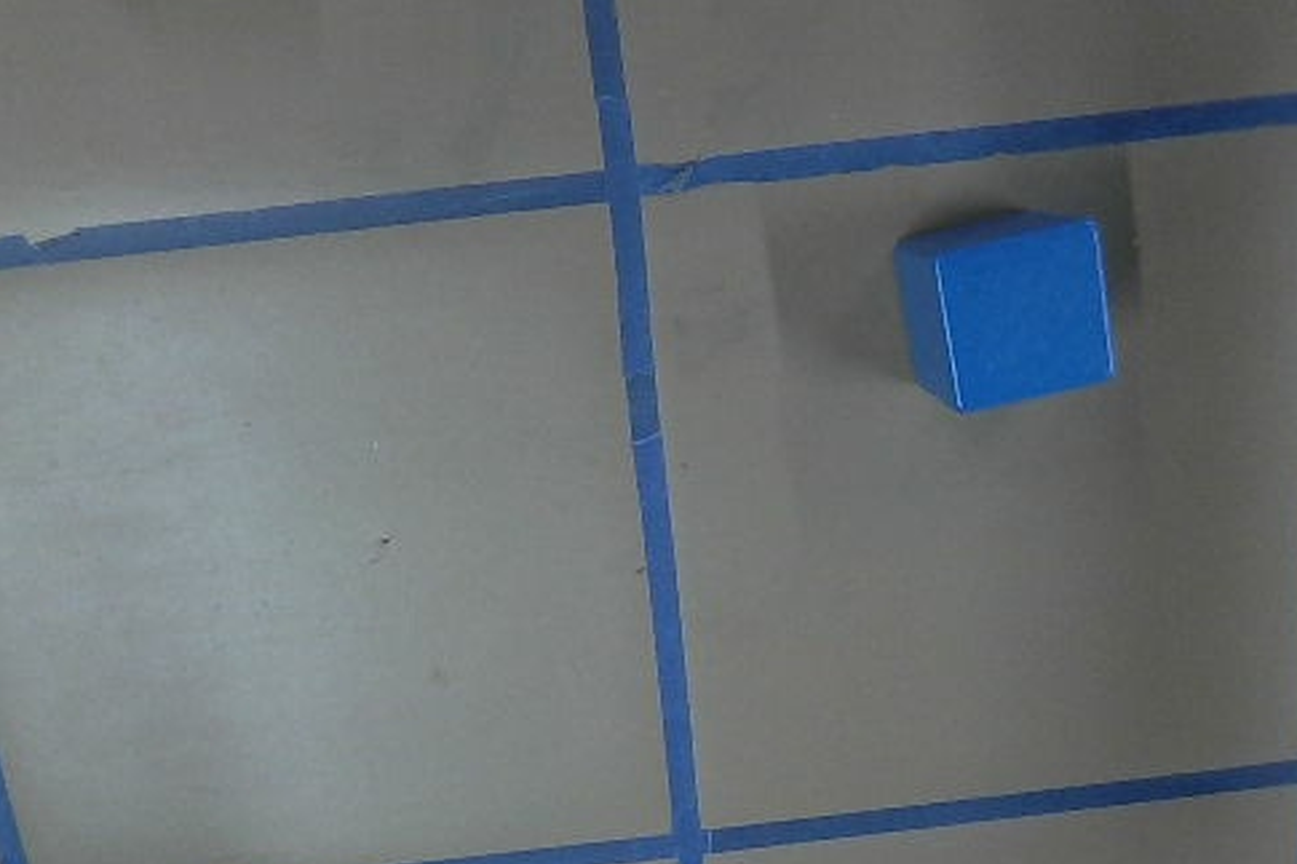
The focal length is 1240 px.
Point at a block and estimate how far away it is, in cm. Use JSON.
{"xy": [1006, 316], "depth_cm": 36.5}
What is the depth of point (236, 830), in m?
0.454
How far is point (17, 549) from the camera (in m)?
0.422
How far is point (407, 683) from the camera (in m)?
0.441
